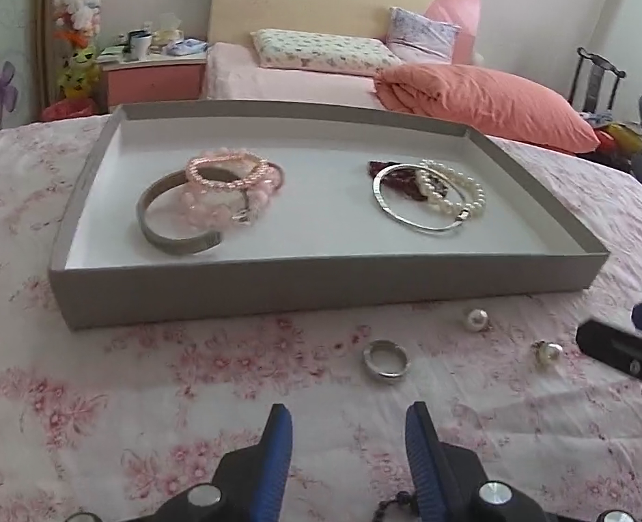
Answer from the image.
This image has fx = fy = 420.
Operator: Distance, the grey cuff at pixel (159, 240) to the grey tray at pixel (324, 282)? Answer in centimeters.
Robot: 9.3
Operator: does the pink nightstand at pixel (154, 77) sit closer to the lens than the grey tray at pixel (324, 282) does
Return a boolean.
Robot: False
Operator: Is the orange duvet at pixel (481, 101) nearer than 70 centimeters to the camera or not? Return a boolean.
Robot: False
